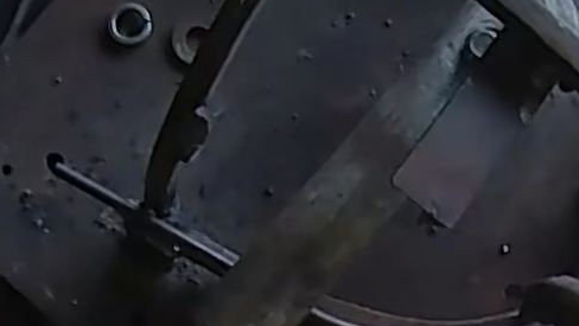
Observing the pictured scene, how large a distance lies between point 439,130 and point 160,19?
6.13 inches

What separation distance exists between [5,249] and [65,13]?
10.8 centimetres

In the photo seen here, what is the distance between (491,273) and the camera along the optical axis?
1.125 feet

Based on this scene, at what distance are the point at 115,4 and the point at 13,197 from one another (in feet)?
0.32

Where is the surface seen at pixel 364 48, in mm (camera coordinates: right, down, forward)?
(34, -52, 362)

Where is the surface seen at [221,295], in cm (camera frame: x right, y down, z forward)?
(-2.4, 4.7, 27.8)

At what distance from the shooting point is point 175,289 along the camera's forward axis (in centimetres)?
33.4

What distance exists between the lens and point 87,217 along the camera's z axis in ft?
1.11

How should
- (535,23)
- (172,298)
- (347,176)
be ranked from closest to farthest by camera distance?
(535,23) < (347,176) < (172,298)

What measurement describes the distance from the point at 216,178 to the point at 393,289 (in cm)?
9.1

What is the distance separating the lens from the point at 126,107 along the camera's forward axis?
351 mm

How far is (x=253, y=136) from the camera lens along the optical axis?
13.83 inches

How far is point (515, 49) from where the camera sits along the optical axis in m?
0.26

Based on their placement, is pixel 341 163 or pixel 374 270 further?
pixel 374 270

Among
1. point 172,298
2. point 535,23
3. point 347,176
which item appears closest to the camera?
point 535,23

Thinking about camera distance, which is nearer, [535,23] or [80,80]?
[535,23]

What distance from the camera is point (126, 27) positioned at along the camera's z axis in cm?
35.3

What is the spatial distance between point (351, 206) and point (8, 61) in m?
0.17

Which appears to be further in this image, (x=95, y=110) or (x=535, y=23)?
(x=95, y=110)

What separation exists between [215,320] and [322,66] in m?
0.14

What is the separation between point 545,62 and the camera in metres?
0.26

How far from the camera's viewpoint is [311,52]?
1.180 ft

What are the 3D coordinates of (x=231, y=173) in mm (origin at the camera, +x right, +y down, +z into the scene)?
(-26, 5, 349)
